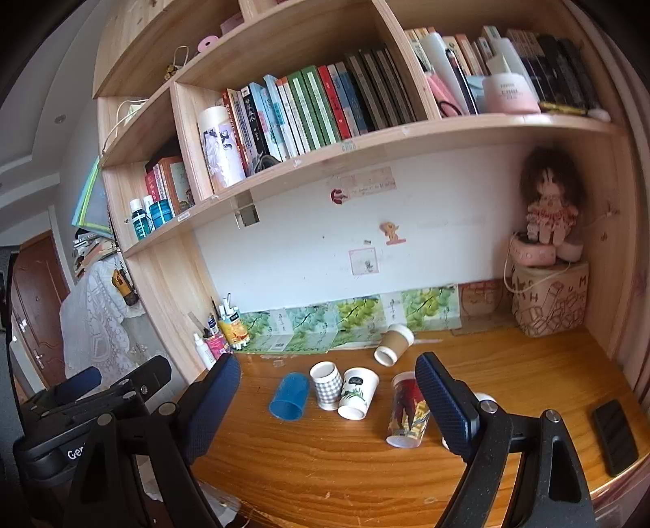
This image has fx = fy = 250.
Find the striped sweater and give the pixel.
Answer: The camera can't see the striped sweater from here.
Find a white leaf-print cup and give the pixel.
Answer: (x=358, y=393)
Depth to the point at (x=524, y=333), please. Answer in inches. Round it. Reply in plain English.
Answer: Somewhere near 18 inches.
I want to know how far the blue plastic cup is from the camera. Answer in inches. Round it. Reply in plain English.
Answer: 18 inches.
